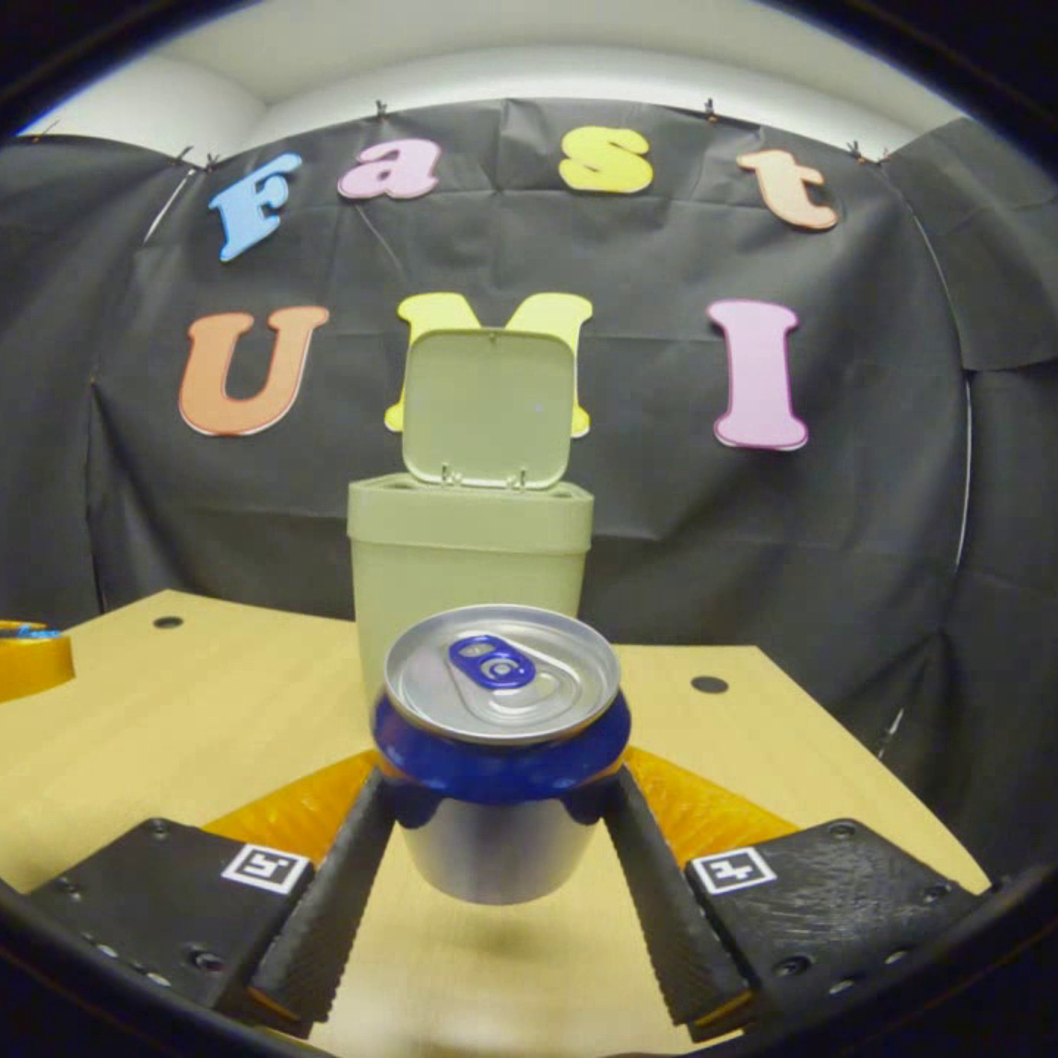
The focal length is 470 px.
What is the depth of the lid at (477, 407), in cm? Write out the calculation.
Actual size ≈ 18.8 cm
Opposite edges: (405, 404), (572, 412)
Apparent size = √((572 − 405)² + (412 − 404)²) = 167 px
Distance from the camera = focal length × actual size ÷ apparent size = 470 × 18.8 ÷ 167 = 52.9 cm
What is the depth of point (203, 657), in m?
0.546
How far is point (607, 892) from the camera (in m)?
0.248
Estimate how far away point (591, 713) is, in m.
0.093
